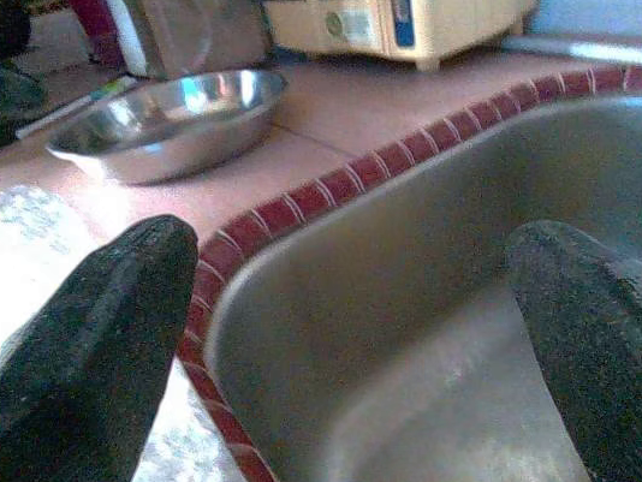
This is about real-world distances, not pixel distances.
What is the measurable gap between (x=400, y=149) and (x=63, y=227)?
18.0 cm

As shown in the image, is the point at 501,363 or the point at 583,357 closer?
the point at 583,357

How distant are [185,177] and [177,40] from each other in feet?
0.66

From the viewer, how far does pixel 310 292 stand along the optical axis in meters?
0.26

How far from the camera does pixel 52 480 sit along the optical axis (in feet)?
0.18

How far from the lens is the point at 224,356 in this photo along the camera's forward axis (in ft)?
0.66

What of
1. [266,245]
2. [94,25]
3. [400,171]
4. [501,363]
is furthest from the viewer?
[94,25]

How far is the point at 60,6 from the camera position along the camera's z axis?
715 millimetres

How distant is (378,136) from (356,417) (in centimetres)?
17.4

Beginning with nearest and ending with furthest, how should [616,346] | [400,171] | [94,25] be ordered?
[616,346], [400,171], [94,25]

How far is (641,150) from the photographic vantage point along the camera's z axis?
0.984 feet

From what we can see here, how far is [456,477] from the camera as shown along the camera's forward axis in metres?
0.27

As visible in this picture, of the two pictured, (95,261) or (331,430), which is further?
(331,430)

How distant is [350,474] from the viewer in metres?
0.28

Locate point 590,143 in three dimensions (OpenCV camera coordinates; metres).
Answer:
(0.179, -0.065, 0.312)

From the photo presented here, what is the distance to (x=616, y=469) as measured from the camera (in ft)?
0.23

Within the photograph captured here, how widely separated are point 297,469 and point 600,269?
0.780 ft

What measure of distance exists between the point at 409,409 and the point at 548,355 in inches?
9.25

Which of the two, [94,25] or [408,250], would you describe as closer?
[408,250]

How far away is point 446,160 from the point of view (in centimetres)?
28.6

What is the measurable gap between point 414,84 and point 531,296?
300 mm

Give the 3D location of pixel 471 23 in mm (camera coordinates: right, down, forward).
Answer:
(109, -157, 338)

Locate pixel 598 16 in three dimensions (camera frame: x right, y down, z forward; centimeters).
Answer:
(22.2, -18.0, 37.2)
